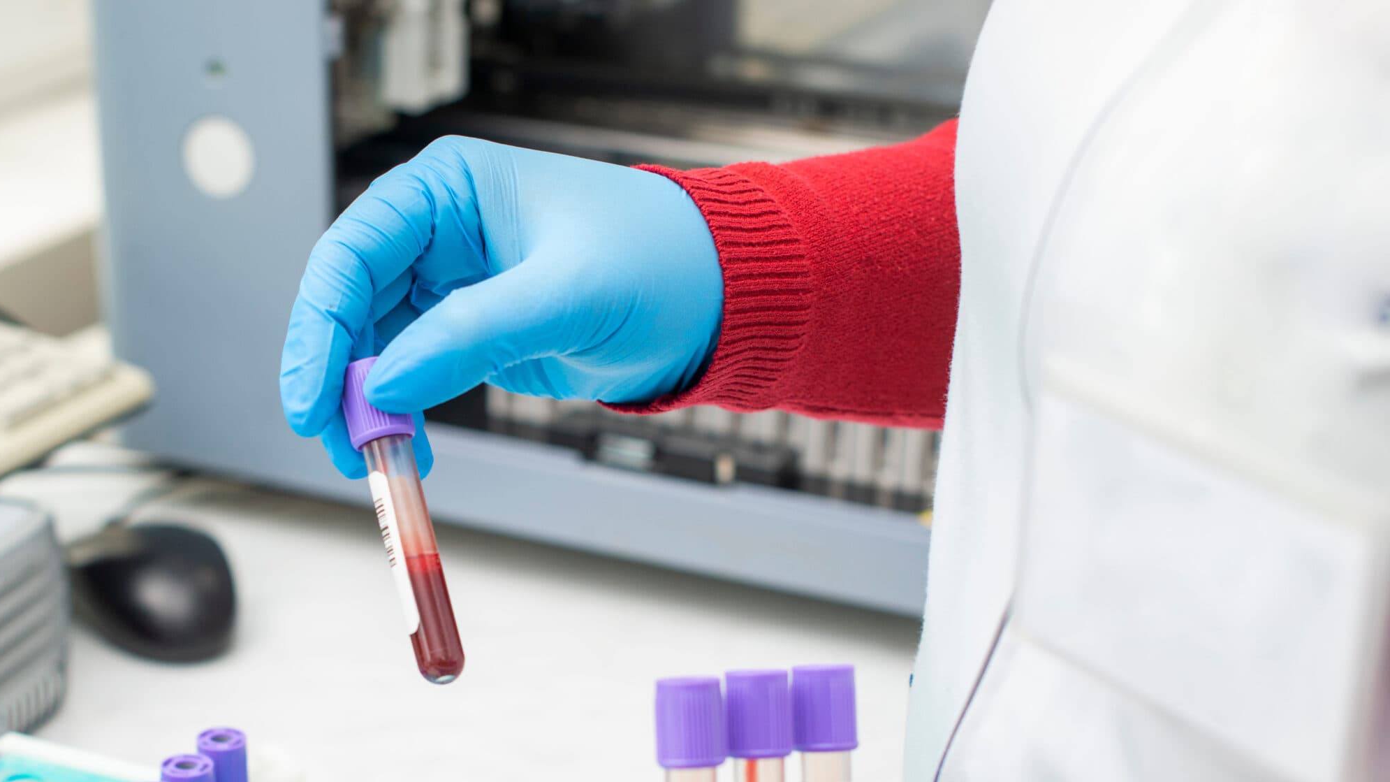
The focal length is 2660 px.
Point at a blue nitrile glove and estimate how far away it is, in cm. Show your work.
Location: (501, 288)
Endpoints: (290, 324), (717, 253)
Apparent size = sqrt((717 - 290)**2 + (324 - 253)**2) = 433 px
Actual size ~ 11.2 cm
Depth = focal length * actual size / apparent size = 2660 * 11.2 / 433 = 68.8 cm
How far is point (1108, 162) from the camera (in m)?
0.586
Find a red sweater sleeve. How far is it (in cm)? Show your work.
Location: (835, 283)
Endpoints: (791, 408), (877, 147)
Apparent size = sqrt((877 - 791)**2 + (408 - 147)**2) = 275 px
Actual size ~ 7.5 cm
Depth = focal length * actual size / apparent size = 2660 * 7.5 / 275 = 72.5 cm
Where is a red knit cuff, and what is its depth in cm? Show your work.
Location: (747, 292)
Endpoints: (743, 174), (745, 410)
Apparent size = sqrt((745 - 743)**2 + (410 - 174)**2) = 236 px
Actual size ~ 6.3 cm
Depth = focal length * actual size / apparent size = 2660 * 6.3 / 236 = 71.0 cm
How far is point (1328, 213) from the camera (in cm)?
55.8
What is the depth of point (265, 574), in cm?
100.1
